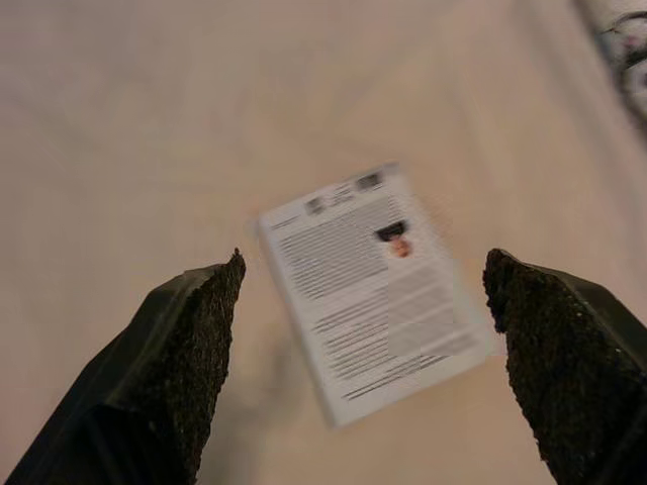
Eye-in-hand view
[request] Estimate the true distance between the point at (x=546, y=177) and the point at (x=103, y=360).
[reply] approximately 42.0 centimeters
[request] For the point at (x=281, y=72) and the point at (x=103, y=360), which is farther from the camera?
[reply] the point at (x=281, y=72)
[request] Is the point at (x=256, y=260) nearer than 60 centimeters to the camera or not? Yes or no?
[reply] yes
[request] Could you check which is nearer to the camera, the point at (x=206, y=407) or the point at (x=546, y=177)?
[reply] the point at (x=206, y=407)
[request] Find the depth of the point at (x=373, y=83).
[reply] approximately 43.9 centimeters
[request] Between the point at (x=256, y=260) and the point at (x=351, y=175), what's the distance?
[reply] approximately 12.3 centimeters
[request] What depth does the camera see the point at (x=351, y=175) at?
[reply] approximately 39.4 centimeters
